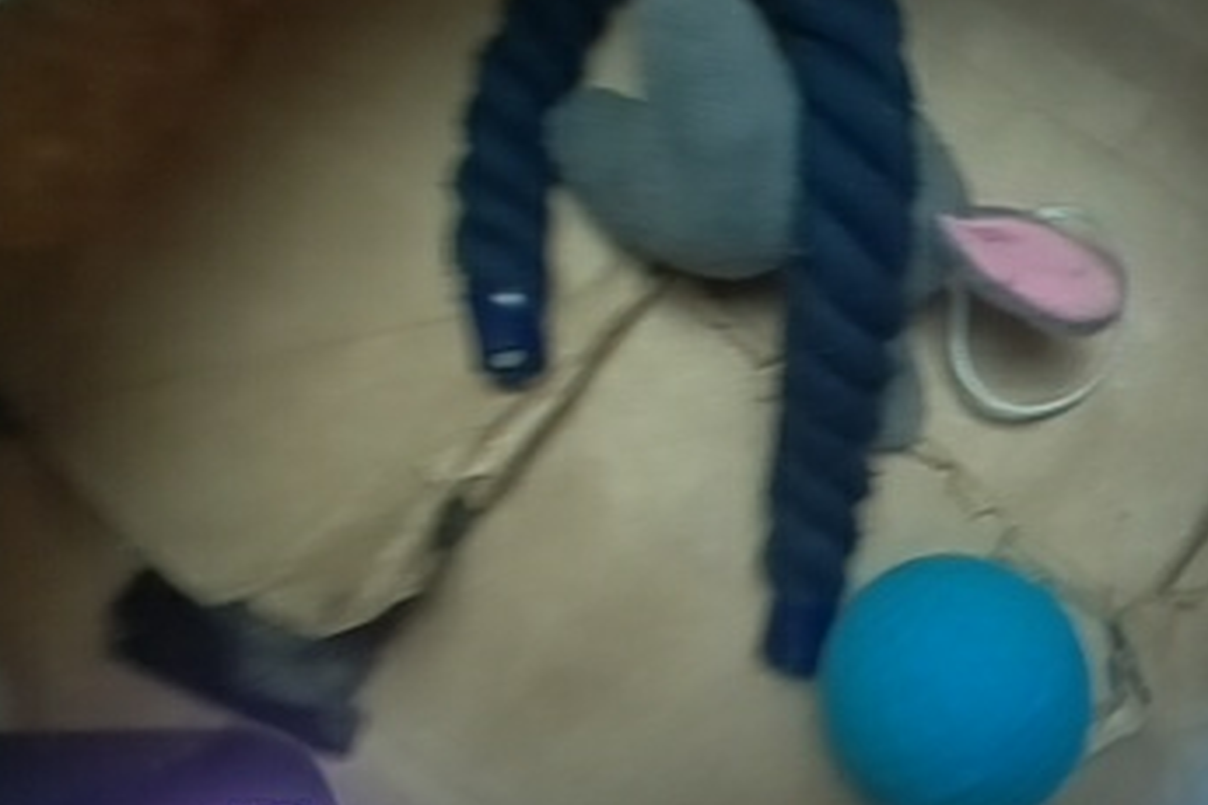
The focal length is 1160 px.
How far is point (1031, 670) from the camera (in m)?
0.16
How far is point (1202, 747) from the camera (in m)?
0.19
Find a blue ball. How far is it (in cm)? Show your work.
Position in the image: (961, 687)
Edges: (833, 631), (1083, 756)
Size in pixels = sqrt((1083 - 833)**2 + (756 - 631)**2) = 280 px
Physical size ~ 4.1 cm
Depth = focal length * physical size / size in pixels = 1160 * 4.1 / 280 = 17.0 cm
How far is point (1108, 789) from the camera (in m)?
0.19
